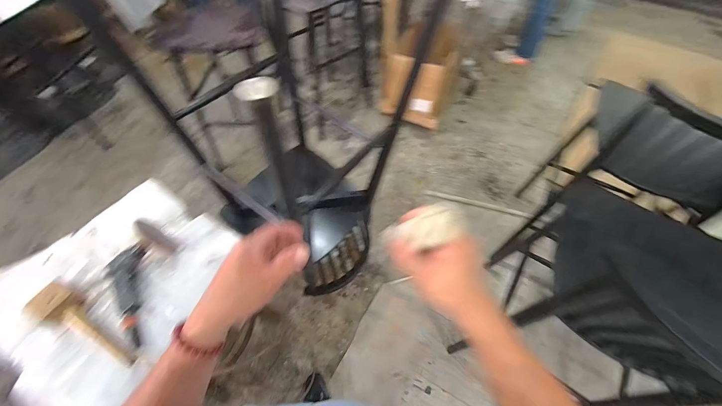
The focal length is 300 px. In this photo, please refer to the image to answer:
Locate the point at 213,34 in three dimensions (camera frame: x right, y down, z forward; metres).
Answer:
(-0.670, -0.770, 1.386)

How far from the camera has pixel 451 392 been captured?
3.922 ft

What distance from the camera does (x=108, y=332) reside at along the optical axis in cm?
65.0

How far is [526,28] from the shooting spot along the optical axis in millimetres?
2212

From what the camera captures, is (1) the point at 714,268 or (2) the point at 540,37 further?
(2) the point at 540,37

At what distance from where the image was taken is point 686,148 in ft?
2.38

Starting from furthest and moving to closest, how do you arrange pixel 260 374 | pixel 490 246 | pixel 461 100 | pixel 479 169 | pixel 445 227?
pixel 461 100
pixel 479 169
pixel 490 246
pixel 260 374
pixel 445 227

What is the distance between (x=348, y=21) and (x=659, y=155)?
2.30m

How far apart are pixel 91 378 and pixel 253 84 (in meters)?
0.73

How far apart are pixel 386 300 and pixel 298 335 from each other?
0.41 metres

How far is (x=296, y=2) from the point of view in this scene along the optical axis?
5.391ft

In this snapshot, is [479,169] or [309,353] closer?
[309,353]

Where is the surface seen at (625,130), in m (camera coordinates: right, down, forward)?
(0.702, -0.193, 0.809)

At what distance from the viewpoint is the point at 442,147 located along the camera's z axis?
6.357ft

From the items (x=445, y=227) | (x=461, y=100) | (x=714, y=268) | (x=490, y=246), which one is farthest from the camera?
(x=461, y=100)

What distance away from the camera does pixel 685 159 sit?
74.7 centimetres

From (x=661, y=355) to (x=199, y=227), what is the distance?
3.514 feet

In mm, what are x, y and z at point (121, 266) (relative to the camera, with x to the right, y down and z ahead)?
(-554, 148, 704)

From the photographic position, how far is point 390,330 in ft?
4.41

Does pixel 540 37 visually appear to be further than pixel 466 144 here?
Yes

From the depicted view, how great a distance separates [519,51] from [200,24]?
88.72 inches

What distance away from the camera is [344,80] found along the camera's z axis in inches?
79.56

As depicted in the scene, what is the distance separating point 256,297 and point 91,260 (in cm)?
71.7
